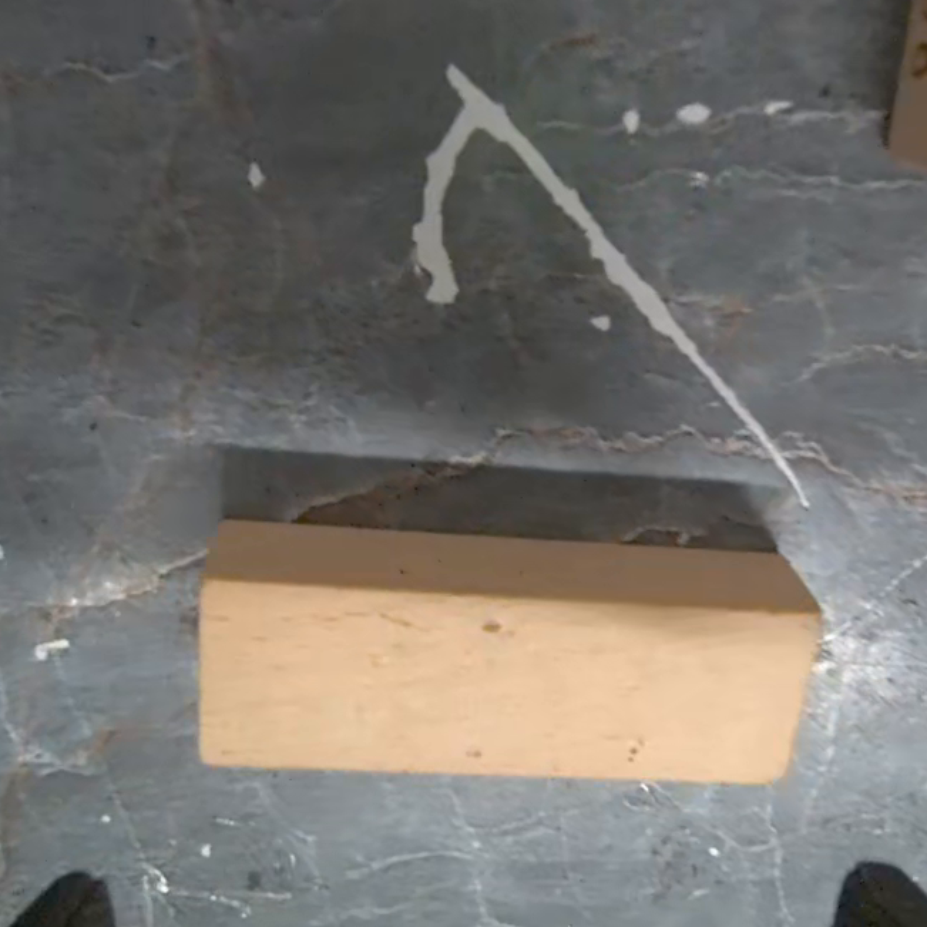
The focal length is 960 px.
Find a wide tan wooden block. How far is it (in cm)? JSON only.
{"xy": [399, 651], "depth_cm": 11.3}
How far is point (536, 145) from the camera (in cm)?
11.1
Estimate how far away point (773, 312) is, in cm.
11.9
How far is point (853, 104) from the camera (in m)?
0.112
